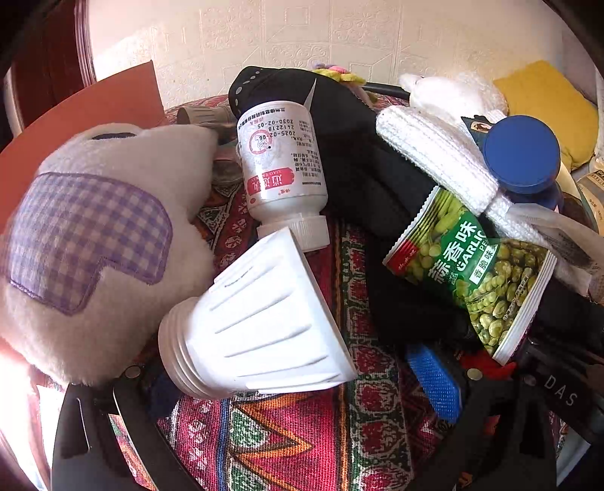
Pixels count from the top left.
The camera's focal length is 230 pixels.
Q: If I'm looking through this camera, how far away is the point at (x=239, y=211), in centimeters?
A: 16.4
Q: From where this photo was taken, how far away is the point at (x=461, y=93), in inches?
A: 7.1
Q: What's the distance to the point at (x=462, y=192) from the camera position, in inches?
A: 3.5
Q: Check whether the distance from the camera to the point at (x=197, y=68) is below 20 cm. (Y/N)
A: N
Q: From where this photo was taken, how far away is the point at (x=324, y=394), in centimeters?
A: 8.9
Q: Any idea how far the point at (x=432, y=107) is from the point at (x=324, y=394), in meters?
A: 0.309
